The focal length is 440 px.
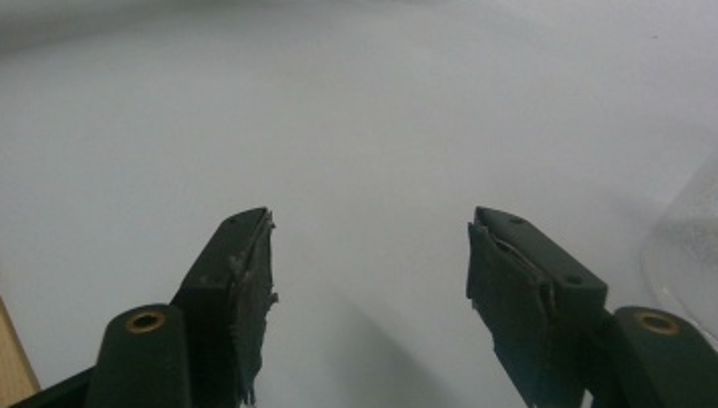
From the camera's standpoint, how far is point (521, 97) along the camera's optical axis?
238 millimetres

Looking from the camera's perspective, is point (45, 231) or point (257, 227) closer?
point (257, 227)

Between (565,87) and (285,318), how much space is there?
7.93 inches

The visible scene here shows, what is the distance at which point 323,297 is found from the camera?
14.5 centimetres

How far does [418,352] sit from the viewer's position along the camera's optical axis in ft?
0.437

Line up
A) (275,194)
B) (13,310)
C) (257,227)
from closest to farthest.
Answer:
(257,227) < (13,310) < (275,194)

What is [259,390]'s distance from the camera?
122 millimetres

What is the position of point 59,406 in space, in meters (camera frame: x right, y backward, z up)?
(-0.042, -0.058, -0.028)

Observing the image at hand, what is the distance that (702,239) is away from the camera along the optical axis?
6.75 inches

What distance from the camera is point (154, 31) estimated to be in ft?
0.904

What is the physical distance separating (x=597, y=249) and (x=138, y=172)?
0.608 ft

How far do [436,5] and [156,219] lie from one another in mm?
255

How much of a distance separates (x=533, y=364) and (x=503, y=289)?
0.048 feet

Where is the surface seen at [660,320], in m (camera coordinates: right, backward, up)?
(0.044, -0.066, -0.017)

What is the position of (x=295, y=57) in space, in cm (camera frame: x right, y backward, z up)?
(-3.8, -25.8, 8.6)

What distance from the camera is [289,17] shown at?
29.8cm

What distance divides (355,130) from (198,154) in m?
0.073

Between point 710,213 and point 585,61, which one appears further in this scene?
point 585,61

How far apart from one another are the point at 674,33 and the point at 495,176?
0.704 ft

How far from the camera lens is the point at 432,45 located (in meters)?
0.278

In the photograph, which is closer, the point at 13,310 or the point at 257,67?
the point at 13,310

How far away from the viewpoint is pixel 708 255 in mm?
166

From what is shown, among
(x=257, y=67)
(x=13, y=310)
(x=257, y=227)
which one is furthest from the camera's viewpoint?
(x=257, y=67)
